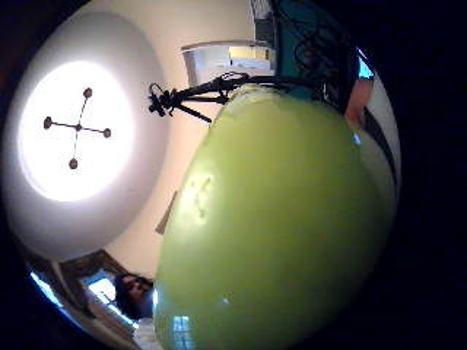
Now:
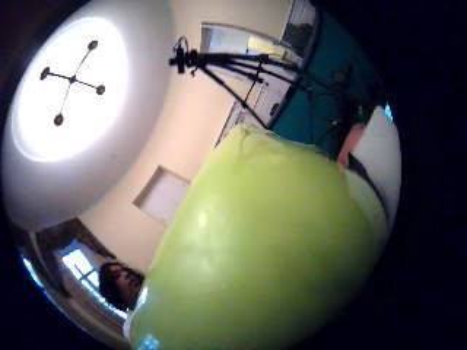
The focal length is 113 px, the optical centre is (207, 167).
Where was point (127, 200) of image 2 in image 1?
[150, 228]
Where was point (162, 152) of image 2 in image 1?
[176, 177]
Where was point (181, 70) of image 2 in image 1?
[162, 113]
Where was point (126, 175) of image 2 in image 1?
[145, 205]
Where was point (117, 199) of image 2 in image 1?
[140, 229]
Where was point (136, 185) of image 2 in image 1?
[156, 214]
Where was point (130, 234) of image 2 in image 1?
[156, 261]
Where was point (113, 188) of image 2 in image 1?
[134, 219]
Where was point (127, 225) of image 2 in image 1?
[152, 253]
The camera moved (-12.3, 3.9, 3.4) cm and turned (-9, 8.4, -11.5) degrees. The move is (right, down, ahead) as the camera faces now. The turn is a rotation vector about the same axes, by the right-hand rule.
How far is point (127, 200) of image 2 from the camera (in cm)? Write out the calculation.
Match in image 1: (150, 228)
Lens distortion: too large to triangulate
Depth by eye ~ 316.6 cm
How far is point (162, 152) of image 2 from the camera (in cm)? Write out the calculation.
Match in image 1: (176, 177)
Lens distortion: small
Without the rotation = (176, 177) rotated by (9, -8.4, 11.5) degrees = (158, 151)
Disparity in x = 158 - 162 = -4 px, too small to triangulate
Depth by eye ~ 447.0 cm
